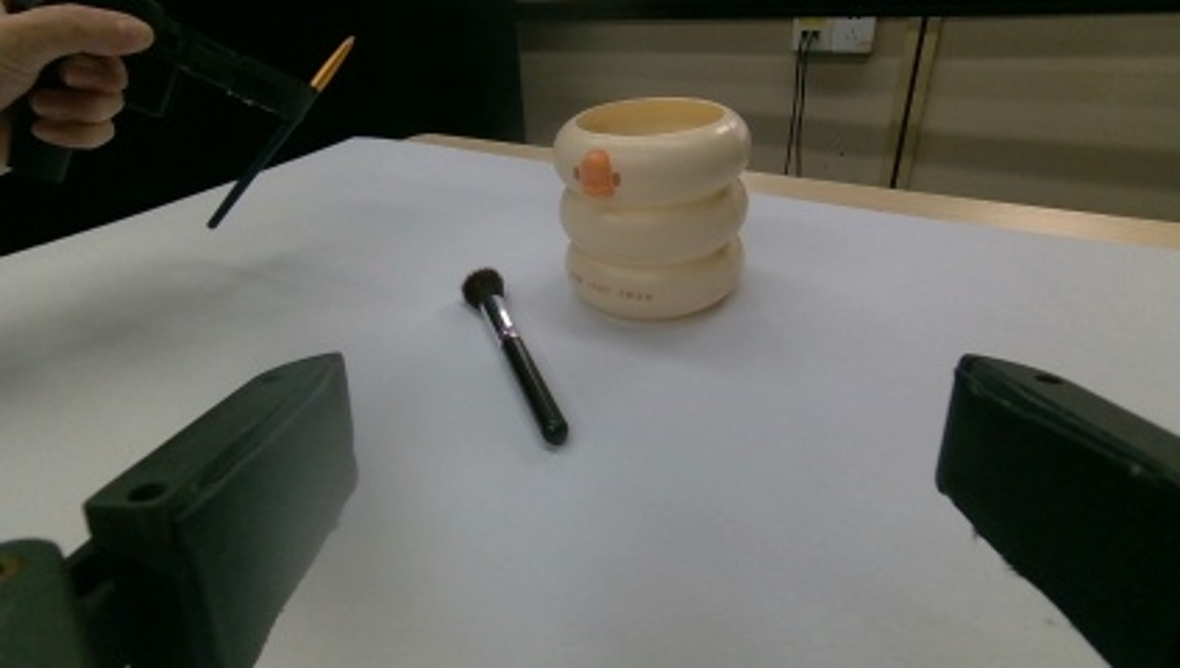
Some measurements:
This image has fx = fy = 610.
narrower than 4.1 cm, the cream ringed holder? Write 1 for yes and 0 for no. -> 0
How far off is the black-handled makeup brush from whoever took this picture? Tell me briefly. -> Around 30.1 cm.
How far is the cream ringed holder from me, looking through this camera? Tell me briefly. -> About 29.4 cm from the camera.
